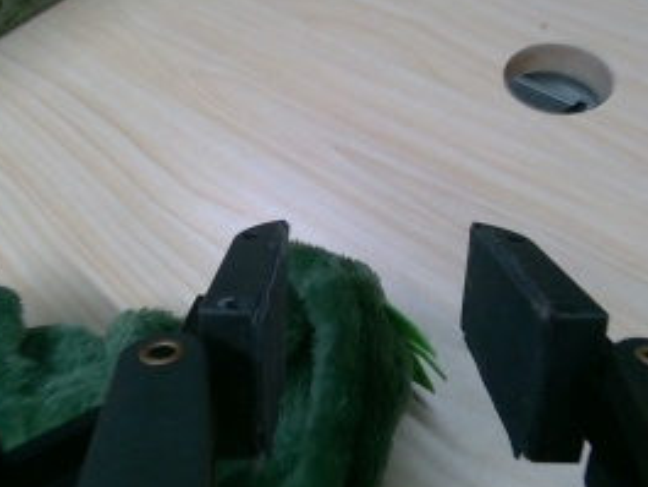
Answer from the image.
Question: How much distance lies between the point at <624, 74> and the point at <167, 13>, point to point?
A. 89 cm
B. 47 cm
C. 167 cm
D. 25 cm
Answer: D. 25 cm

Question: Need depth of the point at <624, 243> from the camera.
A. 33 cm
B. 12 cm
C. 20 cm
Answer: C. 20 cm

Question: I want the one farther from the camera, the point at <204, 348> or the point at <360, 101>.
A. the point at <204, 348>
B. the point at <360, 101>
Answer: B. the point at <360, 101>

Question: Estimate the distance between the camera and the point at <624, 74>.
A. 52 cm
B. 24 cm
C. 110 cm
Answer: B. 24 cm

Question: Pick the farther one: the point at <167, 13> or the point at <487, 206>.
A. the point at <167, 13>
B. the point at <487, 206>
Answer: A. the point at <167, 13>

Question: What depth does the camera see the point at <162, 241> at?
A. 35 cm
B. 23 cm
Answer: B. 23 cm

Question: Quick check: how far is the point at <487, 206> from the point at <162, 241>?
A. 14 cm
B. 6 cm
C. 65 cm
D. 30 cm
Answer: A. 14 cm

